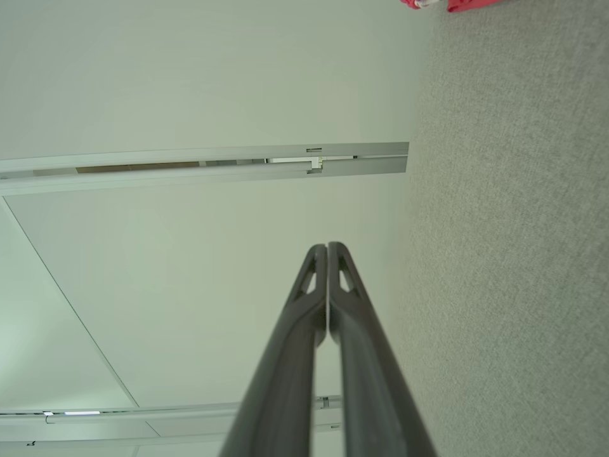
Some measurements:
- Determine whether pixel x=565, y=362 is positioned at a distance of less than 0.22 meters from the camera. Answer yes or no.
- yes
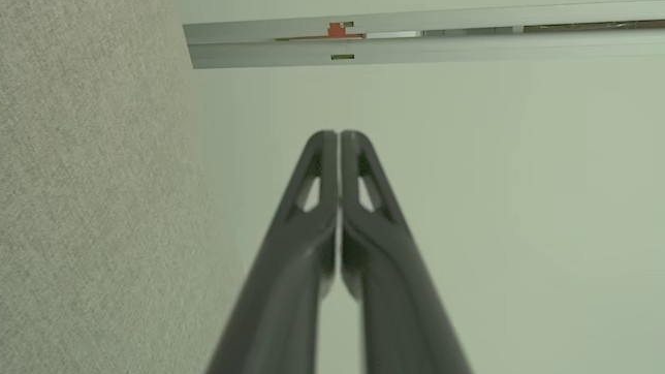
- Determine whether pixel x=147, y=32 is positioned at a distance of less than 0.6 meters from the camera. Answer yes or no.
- yes
